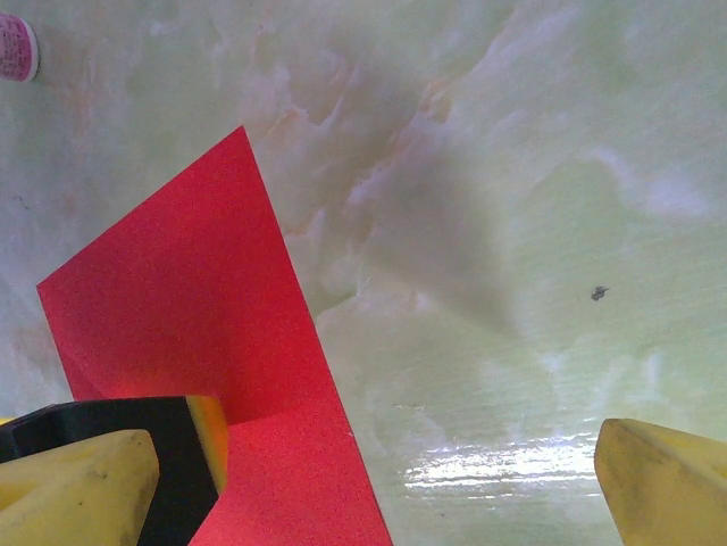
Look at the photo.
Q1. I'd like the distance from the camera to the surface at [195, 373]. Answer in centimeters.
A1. Somewhere near 19.0 cm.

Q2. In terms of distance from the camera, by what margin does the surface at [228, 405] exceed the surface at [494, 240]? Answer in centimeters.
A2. That's about 6.9 cm.

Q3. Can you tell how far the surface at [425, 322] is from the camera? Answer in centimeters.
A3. 12.7 cm or so.

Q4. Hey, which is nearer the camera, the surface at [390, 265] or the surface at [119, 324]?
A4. the surface at [390, 265]

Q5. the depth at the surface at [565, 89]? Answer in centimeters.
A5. I'd say 9.8 cm.

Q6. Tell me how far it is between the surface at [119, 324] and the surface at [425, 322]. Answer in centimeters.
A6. Close to 16.5 cm.

